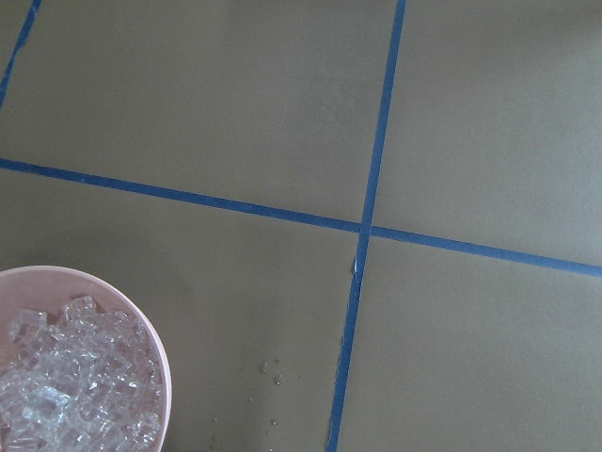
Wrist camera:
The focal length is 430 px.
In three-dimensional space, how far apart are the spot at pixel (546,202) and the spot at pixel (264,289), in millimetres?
300
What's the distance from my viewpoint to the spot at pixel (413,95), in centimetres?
46.9
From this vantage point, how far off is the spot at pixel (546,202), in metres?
0.446
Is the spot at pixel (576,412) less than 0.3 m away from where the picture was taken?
No.
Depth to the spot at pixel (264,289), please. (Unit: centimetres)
42.1
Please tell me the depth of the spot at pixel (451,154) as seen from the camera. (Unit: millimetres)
455
